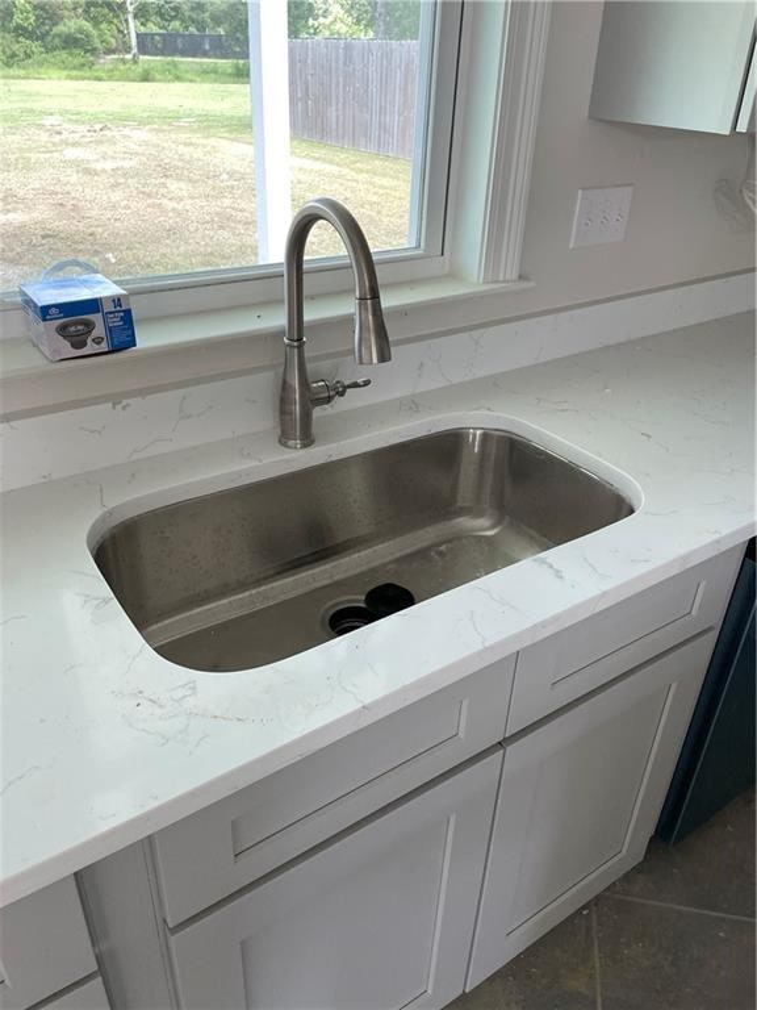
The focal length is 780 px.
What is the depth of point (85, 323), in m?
0.983
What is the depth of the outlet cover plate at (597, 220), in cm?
149.4
